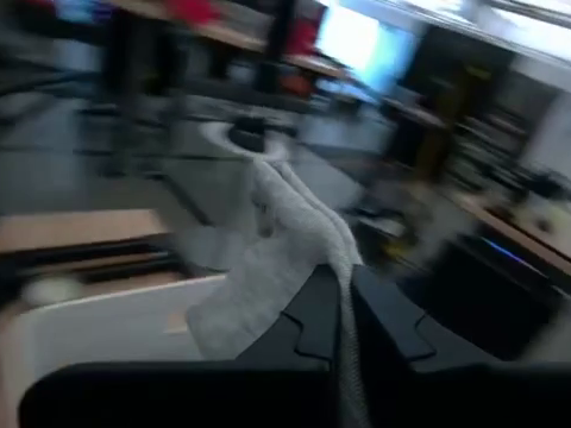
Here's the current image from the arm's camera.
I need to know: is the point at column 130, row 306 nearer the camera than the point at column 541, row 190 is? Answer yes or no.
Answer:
Yes.
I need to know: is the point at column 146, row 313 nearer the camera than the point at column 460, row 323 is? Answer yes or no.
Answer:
Yes.
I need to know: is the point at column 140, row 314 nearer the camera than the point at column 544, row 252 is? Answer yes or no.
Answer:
Yes.
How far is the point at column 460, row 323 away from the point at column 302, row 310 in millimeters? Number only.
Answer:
2143
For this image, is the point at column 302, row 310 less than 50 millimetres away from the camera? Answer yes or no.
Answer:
No.
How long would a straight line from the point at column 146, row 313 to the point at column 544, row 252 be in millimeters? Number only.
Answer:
1966
